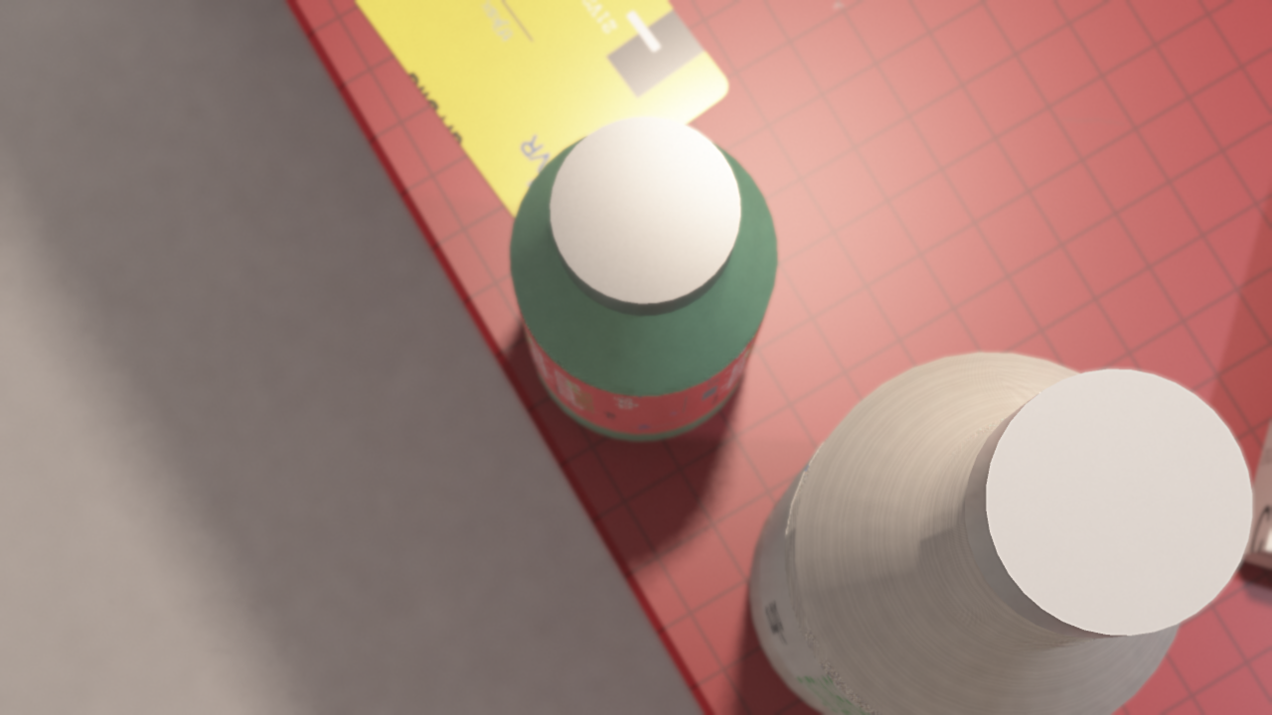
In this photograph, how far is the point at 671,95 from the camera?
0.510 m

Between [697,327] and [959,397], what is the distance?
70mm

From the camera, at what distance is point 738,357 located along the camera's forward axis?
16.86 inches

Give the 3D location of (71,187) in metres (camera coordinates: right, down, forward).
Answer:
(-0.272, -0.082, 1.151)

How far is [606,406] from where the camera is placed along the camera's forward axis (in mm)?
448

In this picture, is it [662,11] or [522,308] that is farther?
[662,11]

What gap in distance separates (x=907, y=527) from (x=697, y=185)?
3.05 inches

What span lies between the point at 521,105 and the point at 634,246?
0.463ft

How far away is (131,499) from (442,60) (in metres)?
0.662

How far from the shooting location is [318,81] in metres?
1.158

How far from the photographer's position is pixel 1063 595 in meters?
0.267

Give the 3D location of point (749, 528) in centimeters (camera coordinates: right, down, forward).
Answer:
(2.4, 3.6, 49.9)

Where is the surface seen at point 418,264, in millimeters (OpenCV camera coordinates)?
(-104, -45, 1146)

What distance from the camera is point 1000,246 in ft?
1.664

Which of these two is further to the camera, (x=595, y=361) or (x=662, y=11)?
(x=662, y=11)

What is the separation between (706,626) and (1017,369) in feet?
0.521

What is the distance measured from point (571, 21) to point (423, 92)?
0.116 ft

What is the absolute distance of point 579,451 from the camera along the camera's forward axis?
0.501 m

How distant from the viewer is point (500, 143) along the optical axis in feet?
1.670

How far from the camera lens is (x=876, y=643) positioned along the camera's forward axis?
1.124 feet
